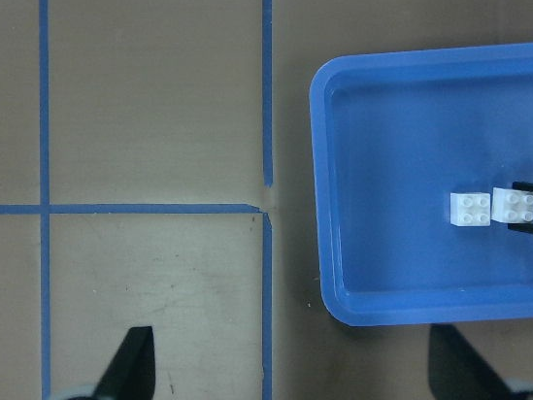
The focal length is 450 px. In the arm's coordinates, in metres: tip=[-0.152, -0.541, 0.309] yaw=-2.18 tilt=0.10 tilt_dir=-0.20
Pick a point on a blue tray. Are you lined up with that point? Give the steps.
Blue tray: at (415, 127)
Where the gripper would land: (282, 217)
Error right in the image ≈ 0.138 m
Error up in the image ≈ 0.094 m
Image right, in the arm's axes = (cos(yaw), sin(yaw)) = (cos(-2.18), sin(-2.18)) = (-0.572, -0.820)
Image up, in the arm's axes = (-sin(yaw), cos(yaw)) = (0.820, -0.572)
Move = error right × image right + error up × image up = 0.138 × (-0.572, -0.820) + 0.094 × (0.820, -0.572) = (-0.002, -0.167) m
New position = tip + move = (-0.152, -0.541) + (-0.002, -0.167) = (-0.154, -0.708) m
Distance to move = √((-0.002)² + (-0.167)²) = 0.167 m
Lined up (within 0.02 m)? 0.167 ≥ 0.02, so no
